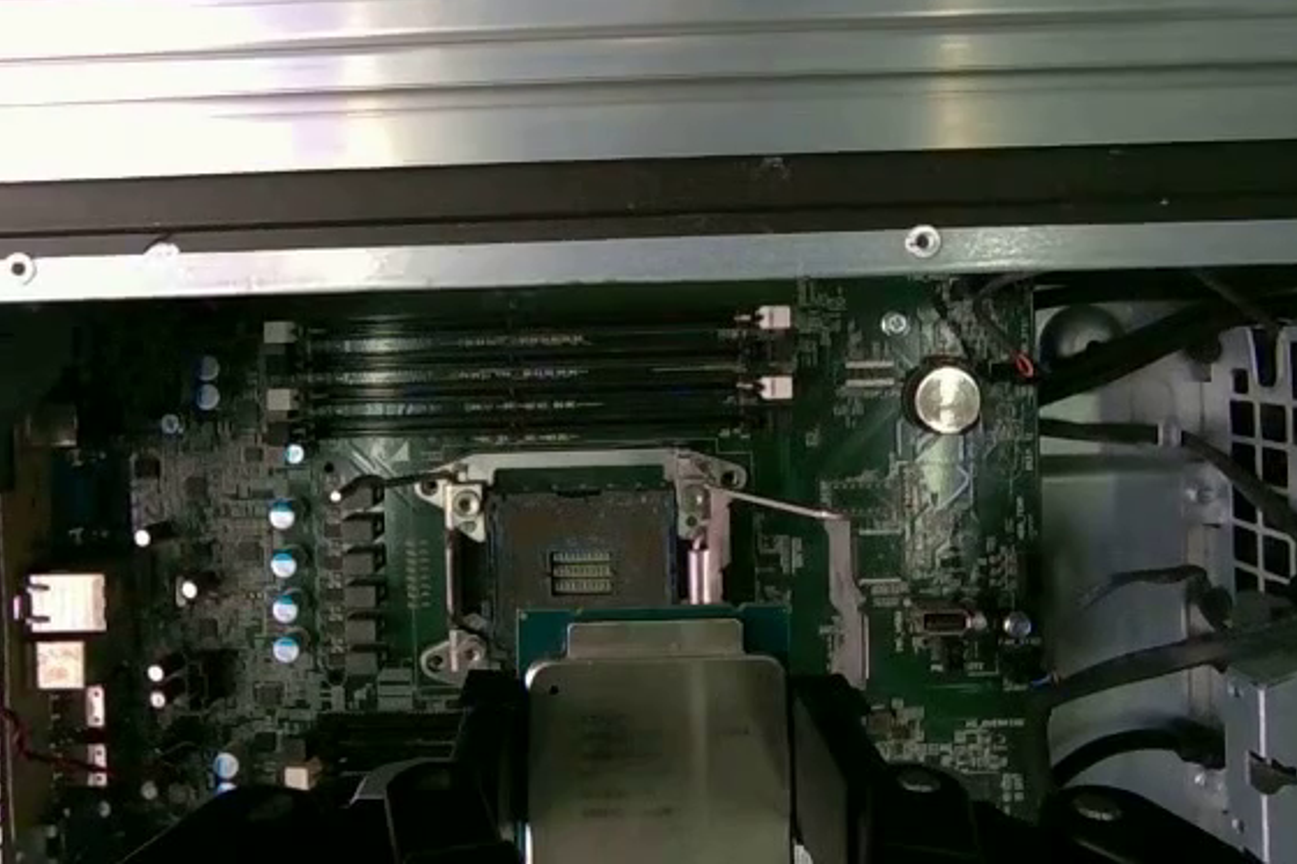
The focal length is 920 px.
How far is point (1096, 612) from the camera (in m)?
0.29
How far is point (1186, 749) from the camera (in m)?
0.28
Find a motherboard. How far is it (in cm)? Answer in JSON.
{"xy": [327, 499], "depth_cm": 28.8}
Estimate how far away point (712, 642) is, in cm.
14.2
